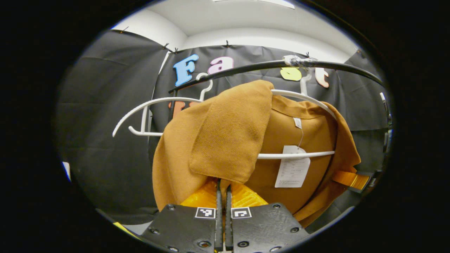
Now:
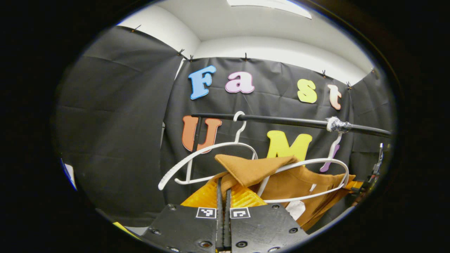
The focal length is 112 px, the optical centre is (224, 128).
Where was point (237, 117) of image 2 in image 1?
[201, 77]
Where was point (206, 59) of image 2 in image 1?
[190, 49]
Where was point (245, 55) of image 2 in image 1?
[226, 43]
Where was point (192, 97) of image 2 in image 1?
[176, 84]
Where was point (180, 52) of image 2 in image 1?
[165, 46]
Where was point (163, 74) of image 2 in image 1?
[149, 66]
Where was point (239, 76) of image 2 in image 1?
[220, 61]
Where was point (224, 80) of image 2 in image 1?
[207, 65]
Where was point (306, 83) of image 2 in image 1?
hidden
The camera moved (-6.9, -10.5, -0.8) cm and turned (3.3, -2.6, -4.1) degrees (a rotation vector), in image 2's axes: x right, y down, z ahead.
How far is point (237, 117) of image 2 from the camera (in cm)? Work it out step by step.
Same point in image 1: (201, 77)
Lens distortion: too large to triangulate
Estimated depth ≈ 27.3 cm
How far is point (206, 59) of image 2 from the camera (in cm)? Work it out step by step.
Same point in image 1: (190, 49)
Lens distortion: too large to triangulate
Estimated depth ≈ 90.4 cm
